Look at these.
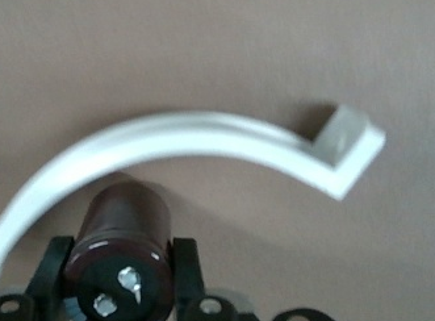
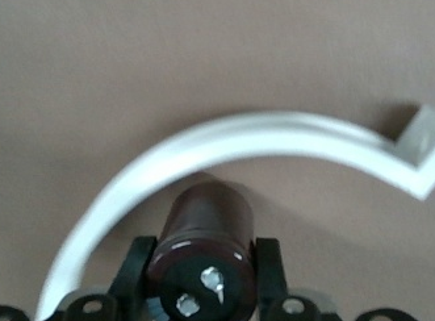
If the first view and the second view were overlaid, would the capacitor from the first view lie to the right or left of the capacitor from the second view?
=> left
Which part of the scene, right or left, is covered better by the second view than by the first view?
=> left
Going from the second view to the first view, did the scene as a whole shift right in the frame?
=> no
